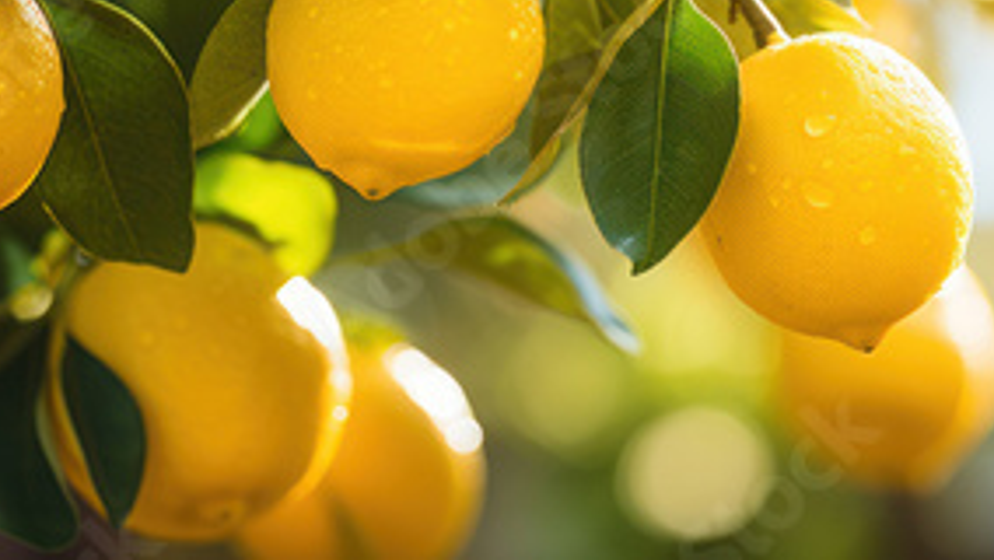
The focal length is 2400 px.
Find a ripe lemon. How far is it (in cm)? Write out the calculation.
Position in the image: (211, 383)
Edges: (197, 225), (243, 523)
Apparent size = sqrt((243 - 197)**2 + (523 - 225)**2) = 302 px
Real size ~ 8.0 cm
Depth = focal length * real size / apparent size = 2400 * 8.0 / 302 = 63.6 cm
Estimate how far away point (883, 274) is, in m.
0.527
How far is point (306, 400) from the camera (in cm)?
63.8
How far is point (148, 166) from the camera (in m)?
0.532
